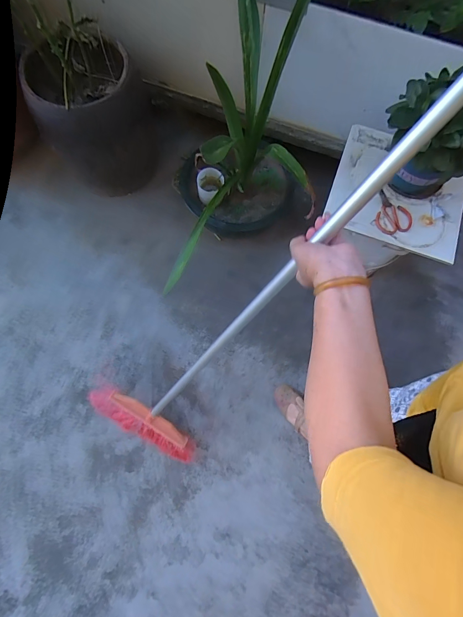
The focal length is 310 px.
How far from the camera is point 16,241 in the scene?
138.0 cm

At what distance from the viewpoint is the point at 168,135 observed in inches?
56.99

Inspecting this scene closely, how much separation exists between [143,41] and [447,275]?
157.8 centimetres

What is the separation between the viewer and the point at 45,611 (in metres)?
1.013

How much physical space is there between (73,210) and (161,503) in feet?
4.136

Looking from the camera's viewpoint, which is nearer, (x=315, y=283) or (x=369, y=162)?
(x=315, y=283)

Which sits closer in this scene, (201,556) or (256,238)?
(201,556)

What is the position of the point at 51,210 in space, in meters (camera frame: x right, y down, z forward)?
(-0.818, -0.446, 1.421)

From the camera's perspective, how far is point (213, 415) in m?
1.181

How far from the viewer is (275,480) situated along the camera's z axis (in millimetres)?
1113

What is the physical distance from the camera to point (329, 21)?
93.6 centimetres

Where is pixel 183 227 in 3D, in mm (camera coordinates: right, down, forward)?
(-205, -347, 1337)

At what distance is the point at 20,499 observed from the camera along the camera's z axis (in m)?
1.091

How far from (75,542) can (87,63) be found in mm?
1697

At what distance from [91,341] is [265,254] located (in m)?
0.814

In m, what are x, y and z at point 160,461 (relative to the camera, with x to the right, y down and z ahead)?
(-0.260, 0.557, 1.143)

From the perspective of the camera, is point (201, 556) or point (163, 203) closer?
point (201, 556)

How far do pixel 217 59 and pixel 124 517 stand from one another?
171.4 centimetres

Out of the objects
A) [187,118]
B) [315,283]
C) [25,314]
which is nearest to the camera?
[315,283]

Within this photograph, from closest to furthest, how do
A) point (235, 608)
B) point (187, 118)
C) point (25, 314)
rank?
point (235, 608)
point (25, 314)
point (187, 118)

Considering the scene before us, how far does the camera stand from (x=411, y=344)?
4.143ft

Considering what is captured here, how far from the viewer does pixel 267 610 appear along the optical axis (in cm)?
103.1

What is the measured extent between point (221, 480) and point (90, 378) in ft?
2.042
